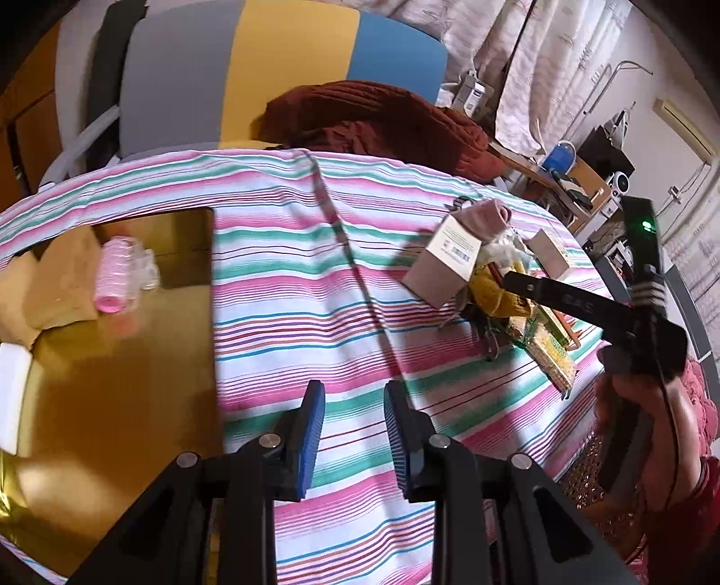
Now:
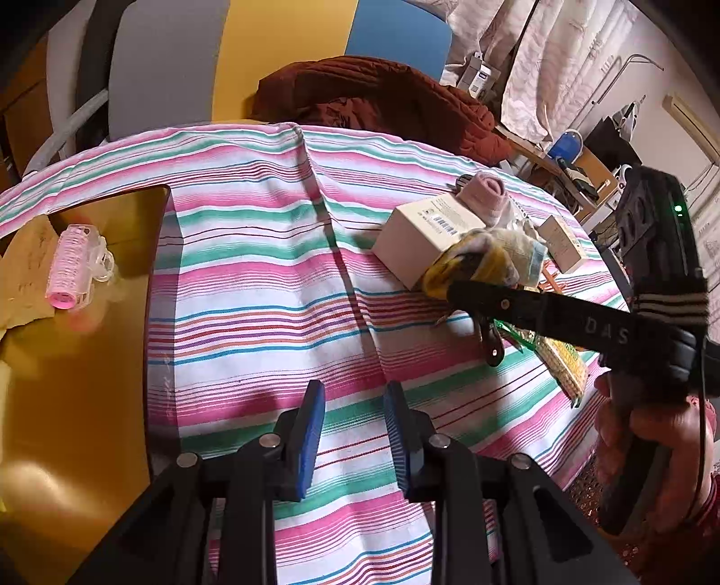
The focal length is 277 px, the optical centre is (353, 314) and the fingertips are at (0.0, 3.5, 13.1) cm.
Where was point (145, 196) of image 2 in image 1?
[185, 215]
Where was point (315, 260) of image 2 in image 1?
[337, 274]
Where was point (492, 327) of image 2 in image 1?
[487, 329]
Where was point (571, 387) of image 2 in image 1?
[560, 380]
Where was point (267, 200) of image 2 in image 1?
[291, 222]
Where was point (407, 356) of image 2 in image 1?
[418, 352]
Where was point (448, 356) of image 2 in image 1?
[452, 352]
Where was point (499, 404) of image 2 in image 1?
[497, 391]
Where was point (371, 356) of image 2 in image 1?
[388, 352]
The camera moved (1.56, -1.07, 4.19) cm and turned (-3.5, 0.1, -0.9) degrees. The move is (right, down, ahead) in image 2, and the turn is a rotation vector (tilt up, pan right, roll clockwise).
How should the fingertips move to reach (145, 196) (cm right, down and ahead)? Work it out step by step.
In image 1: (185, 215)
Lens distortion: too large to triangulate
Estimated depth ~ 14.5 cm
Right of the camera ~ -15.1 cm
Down from the camera ~ -8.5 cm
From the fingertips = (right, down, depth) - fingertips = (-15.1, -8.5, 14.5) - (0.0, 3.5, 13.1) = (-15.1, -12.0, 1.4) cm
Would closing now pinch that exact spot? no
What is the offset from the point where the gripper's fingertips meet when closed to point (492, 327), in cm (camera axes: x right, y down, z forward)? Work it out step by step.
In image 1: (487, 329)
Lens distortion: too large to triangulate
Estimated depth ~ 23.1 cm
Right of the camera ~ 12.8 cm
Down from the camera ~ 1.2 cm
From the fingertips = (right, down, depth) - fingertips = (12.8, 1.2, 23.1) - (0.0, 3.5, 13.1) = (12.8, -2.3, 10.0) cm
Would closing now pinch that exact spot? no
